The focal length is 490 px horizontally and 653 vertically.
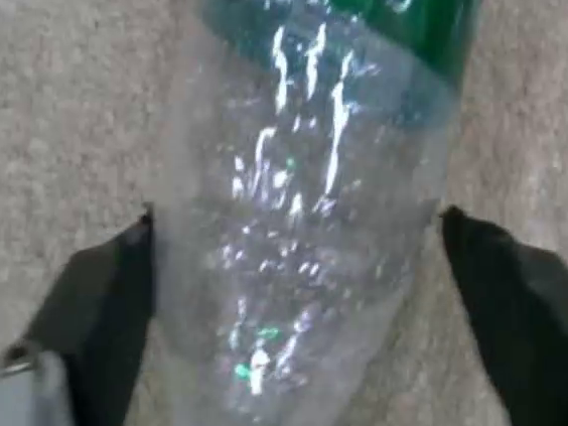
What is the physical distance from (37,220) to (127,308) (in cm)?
5.2

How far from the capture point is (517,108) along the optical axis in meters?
0.144

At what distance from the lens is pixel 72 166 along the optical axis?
138 millimetres

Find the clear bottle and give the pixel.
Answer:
(311,211)

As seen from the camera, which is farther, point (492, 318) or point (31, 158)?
point (31, 158)

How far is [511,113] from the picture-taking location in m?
0.143

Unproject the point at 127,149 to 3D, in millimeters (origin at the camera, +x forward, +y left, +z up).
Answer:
(138, 44, 13)

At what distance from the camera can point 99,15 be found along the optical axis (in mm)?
140

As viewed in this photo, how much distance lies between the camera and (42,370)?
0.251ft

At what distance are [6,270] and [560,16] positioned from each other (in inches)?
6.59

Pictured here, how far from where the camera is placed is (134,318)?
106 millimetres

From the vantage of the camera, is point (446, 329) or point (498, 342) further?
point (446, 329)

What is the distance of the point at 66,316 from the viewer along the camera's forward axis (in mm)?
86

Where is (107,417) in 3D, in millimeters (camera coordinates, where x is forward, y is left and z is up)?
(88, 32, -28)

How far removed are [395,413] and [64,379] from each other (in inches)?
3.64

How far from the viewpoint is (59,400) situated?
75 mm

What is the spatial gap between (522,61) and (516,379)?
0.252ft
